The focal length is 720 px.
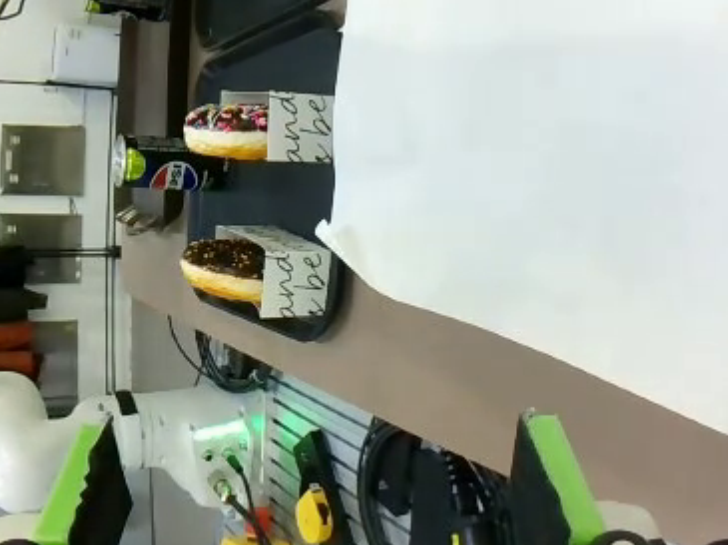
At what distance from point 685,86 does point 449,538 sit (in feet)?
1.626

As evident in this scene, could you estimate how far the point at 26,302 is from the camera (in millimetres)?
3372

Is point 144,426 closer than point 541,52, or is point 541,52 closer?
point 541,52

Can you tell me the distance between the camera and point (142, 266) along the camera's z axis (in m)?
1.013

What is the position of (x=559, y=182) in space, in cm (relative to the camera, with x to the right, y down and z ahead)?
(9.6, -4.3, 34.4)

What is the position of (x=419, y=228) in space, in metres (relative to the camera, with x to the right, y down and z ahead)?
(0.033, -0.025, 0.419)

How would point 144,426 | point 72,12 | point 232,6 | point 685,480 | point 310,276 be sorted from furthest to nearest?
point 72,12
point 144,426
point 232,6
point 310,276
point 685,480

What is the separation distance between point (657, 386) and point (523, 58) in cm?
17.5

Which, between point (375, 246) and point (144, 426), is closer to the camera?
point (375, 246)

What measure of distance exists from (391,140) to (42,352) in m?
3.573

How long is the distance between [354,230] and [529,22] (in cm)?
16.9

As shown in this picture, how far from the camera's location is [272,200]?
64.5 centimetres

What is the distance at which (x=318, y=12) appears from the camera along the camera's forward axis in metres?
0.566

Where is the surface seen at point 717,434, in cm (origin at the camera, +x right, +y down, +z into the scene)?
(15.4, 7.1, 28.4)

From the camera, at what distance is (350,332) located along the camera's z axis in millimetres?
535

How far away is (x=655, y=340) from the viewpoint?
28.7 cm

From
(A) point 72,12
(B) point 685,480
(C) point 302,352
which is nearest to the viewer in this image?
(B) point 685,480

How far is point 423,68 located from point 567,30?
9.6 cm

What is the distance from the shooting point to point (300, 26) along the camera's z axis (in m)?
0.592

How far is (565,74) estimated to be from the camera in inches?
13.22

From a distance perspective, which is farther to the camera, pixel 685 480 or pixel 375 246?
pixel 375 246

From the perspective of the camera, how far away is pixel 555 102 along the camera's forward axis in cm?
34.3

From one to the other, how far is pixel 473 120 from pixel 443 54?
0.041 m
